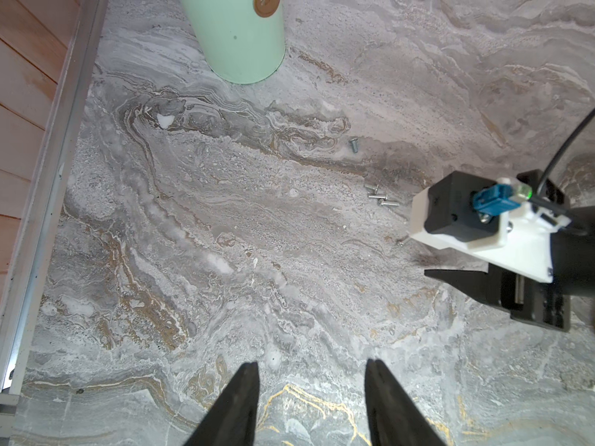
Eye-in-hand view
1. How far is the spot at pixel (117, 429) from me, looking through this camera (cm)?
26.0 cm.
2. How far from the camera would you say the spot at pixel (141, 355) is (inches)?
10.7 in.
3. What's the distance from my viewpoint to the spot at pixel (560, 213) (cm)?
13.8 cm.
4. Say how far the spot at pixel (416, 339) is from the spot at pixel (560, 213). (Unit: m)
0.176 m.
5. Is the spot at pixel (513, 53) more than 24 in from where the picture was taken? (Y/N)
N.
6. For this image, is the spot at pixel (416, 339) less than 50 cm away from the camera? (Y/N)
Y.
